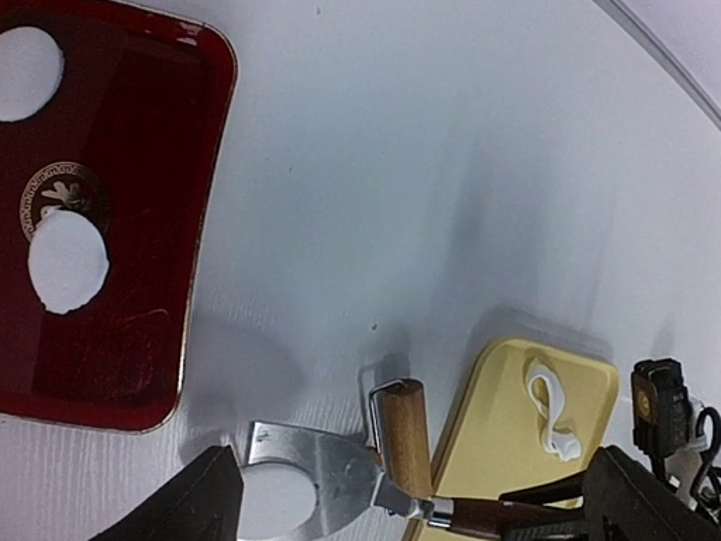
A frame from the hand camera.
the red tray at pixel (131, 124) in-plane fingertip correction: Left by 6.6 inches, up by 1.5 inches.
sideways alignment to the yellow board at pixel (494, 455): Right by 2.7 inches.
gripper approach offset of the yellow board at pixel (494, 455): 8.3 inches.
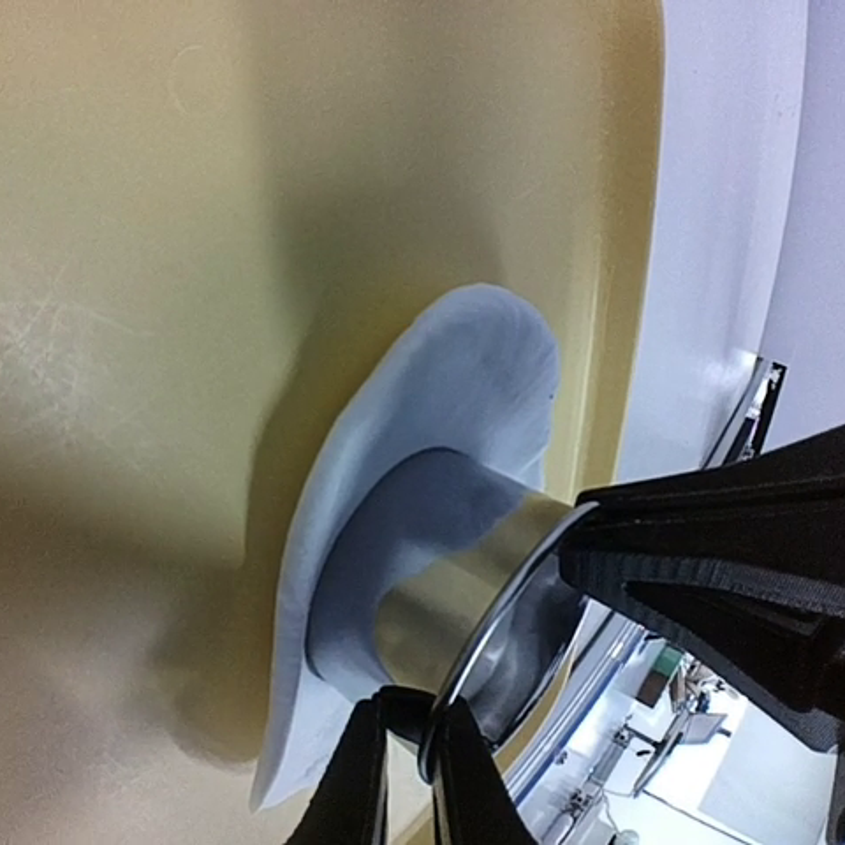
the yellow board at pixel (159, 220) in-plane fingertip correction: Left by 1.1 inches, up by 3.2 inches.
